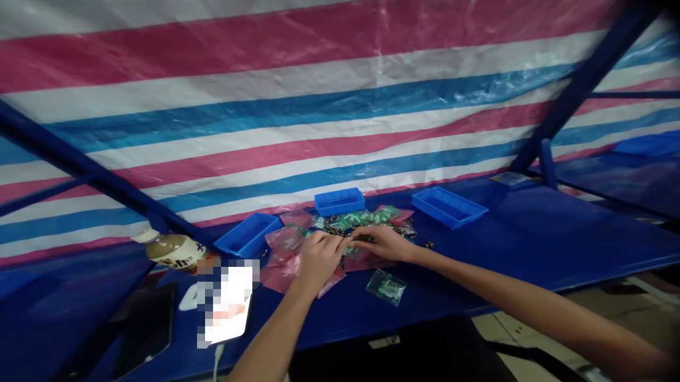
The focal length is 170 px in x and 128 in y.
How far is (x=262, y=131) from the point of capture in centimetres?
42.2

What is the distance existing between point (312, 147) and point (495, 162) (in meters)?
0.619

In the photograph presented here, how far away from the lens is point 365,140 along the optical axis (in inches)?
18.15

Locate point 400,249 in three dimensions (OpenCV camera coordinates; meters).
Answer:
(0.107, 0.132, 0.292)

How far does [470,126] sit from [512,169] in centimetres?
30.6

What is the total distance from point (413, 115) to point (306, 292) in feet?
1.787

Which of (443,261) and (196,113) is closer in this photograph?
(443,261)

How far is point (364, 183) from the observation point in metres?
0.578

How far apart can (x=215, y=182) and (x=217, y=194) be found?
58 mm

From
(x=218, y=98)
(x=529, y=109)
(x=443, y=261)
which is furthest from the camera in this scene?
(x=529, y=109)

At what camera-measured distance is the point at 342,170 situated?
1.832 ft

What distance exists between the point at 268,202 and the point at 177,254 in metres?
0.262

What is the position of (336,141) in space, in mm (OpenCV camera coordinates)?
(-6, -187, 461)

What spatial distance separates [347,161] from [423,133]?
238mm

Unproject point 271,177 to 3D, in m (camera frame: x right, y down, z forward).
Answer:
(-0.204, -0.059, 0.507)

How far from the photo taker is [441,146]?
519 mm

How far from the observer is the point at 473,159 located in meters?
0.543

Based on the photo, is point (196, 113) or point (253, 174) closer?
point (196, 113)

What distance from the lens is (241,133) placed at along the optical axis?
1.349 feet

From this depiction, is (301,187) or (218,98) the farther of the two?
(301,187)

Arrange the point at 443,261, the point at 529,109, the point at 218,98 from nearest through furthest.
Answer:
1. the point at 443,261
2. the point at 218,98
3. the point at 529,109

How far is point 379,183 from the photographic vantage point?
57.9 cm

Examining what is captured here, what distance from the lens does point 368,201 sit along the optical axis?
1.859ft
